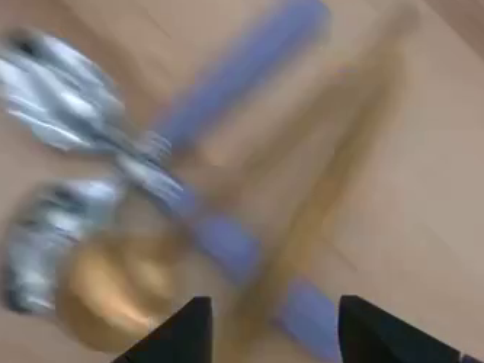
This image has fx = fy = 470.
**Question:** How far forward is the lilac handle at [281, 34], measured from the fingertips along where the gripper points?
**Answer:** That'd be 0.104m.

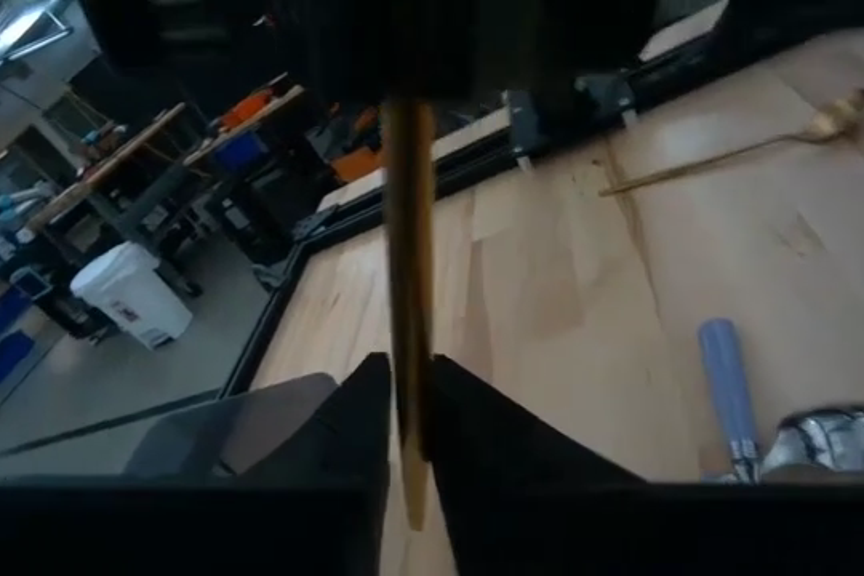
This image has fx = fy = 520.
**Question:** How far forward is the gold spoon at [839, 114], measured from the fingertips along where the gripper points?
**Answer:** That'd be 0.274m.

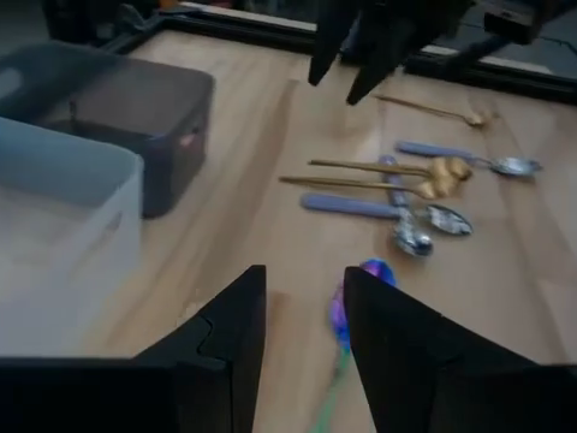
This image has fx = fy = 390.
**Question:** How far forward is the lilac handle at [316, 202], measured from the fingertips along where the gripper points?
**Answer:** That'd be 0.256m.

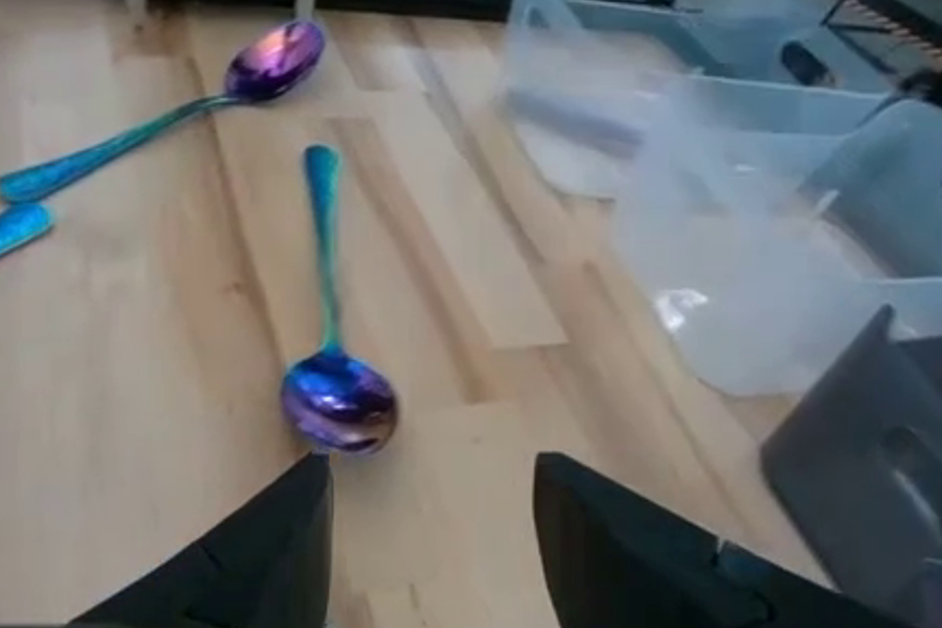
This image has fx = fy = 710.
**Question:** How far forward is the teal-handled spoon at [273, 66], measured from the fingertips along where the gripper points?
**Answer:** That'd be 0.320m.

